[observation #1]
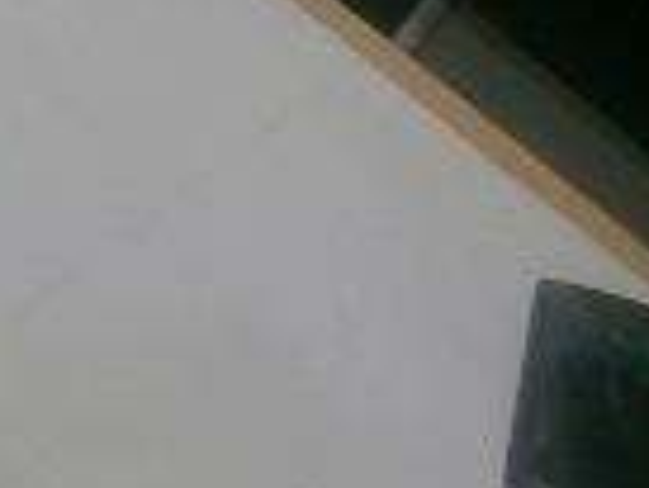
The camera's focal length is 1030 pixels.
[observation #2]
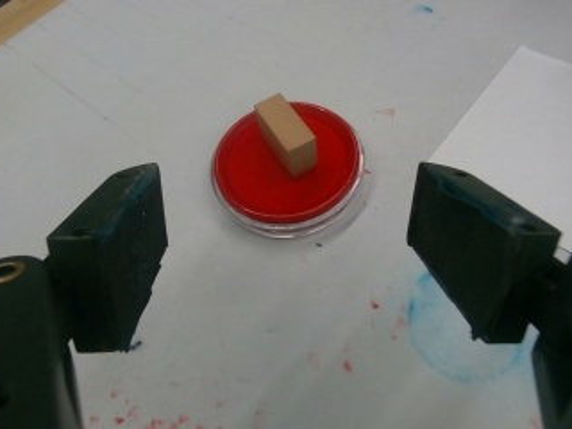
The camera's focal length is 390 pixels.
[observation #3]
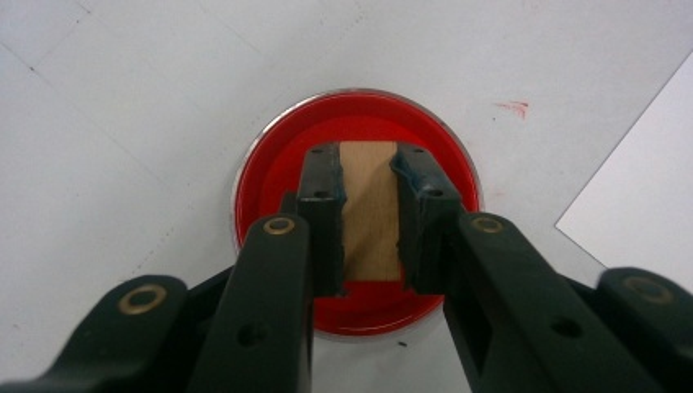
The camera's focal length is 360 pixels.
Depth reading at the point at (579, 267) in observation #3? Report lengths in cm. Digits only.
12.0
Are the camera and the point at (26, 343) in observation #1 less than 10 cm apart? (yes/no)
no
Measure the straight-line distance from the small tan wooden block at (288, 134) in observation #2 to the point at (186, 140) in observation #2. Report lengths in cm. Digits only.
8.4
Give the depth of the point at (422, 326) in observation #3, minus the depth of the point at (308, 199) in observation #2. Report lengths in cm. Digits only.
-6.9
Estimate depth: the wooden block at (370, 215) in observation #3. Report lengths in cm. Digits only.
8.5
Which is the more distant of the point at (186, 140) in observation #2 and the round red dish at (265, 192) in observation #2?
point at (186, 140) in observation #2
